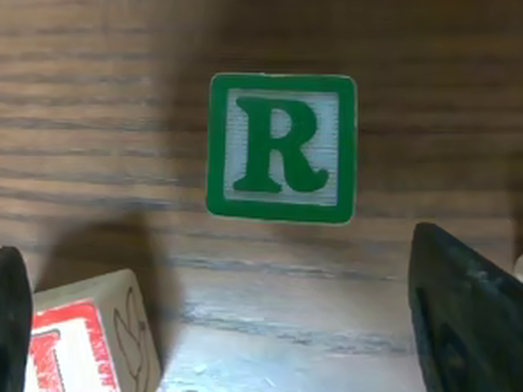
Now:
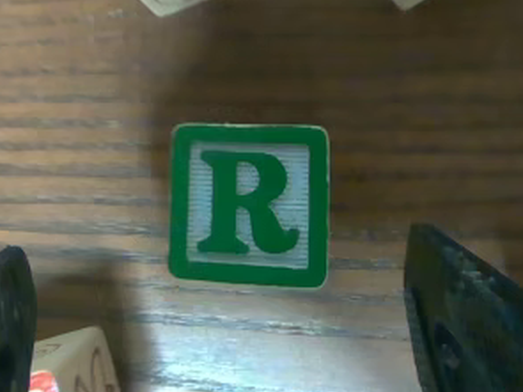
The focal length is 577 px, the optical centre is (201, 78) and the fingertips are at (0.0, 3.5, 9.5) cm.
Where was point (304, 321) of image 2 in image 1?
[325, 265]
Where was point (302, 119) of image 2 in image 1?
[330, 71]
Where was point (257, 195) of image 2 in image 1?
[289, 139]
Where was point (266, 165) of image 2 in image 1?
[298, 112]
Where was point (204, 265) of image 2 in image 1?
[240, 202]
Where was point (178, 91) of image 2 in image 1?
[207, 50]
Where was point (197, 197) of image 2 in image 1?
[234, 141]
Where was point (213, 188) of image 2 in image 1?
[248, 133]
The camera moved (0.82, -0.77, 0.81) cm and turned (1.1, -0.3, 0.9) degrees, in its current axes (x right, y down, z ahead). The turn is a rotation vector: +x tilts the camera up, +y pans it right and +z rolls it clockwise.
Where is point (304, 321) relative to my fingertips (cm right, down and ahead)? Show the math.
In image 1: (325, 265)
Lens distortion: small
Without the rotation = (325, 265) rotated by (-1.1, 0.3, -0.9) degrees = (332, 276)
Parallax in y = 276 - 321 = -45 px
Pixels from centre = 276 - 78 = 198 px
Depth = (focal length * move down - pixels from centre * move ahead) / parallax = (577 * (-0.77) - 198 * 0.81) / (-45) = (-444.29 - 160.38) / (-45) = -604.67 / (-45) = 13.4 cm
Right of the camera = (x - centre x) * depth / focal length = (304 - 201) * 13.4 / 577 = 2.4 cm
Down from the camera = (y - centre y) * depth / focal length = (321 - 78) * 13.4 / 577 = 5.6 cm
From the fingertips = (right, down, depth) - fingertips = (2.4, 5.6, 13.4) - (0.0, 3.5, 9.5) = (2.4, 2.1, 3.9) cm
Is that point where the fingertips would close? no
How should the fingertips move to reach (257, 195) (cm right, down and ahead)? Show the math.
In image 1: (289, 139)
Lens distortion: small
Without the rotation = (289, 139) rotated by (-1.1, 0.3, -0.9) degrees = (293, 149)
Parallax in y = 149 - 195 = -46 px
Pixels from centre = 149 - 78 = 71 px
Depth = (focal length * move down - pixels from centre * move ahead) / parallax = (577 * (-0.77) - 71 * 0.81) / (-46) = (-444.29 - 57.51) / (-46) = -501.8 / (-46) = 10.9 cm
Right of the camera = (x - centre x) * depth / focal length = (257 - 201) * 10.9 / 577 = 1.1 cm
Down from the camera = (y - centre y) * depth / focal length = (195 - 78) * 10.9 / 577 = 2.2 cm
From the fingertips = (right, down, depth) - fingertips = (1.1, 2.2, 10.9) - (0.0, 3.5, 9.5) = (1.1, -1.3, 1.4) cm
Is that point where the fingertips would close? no
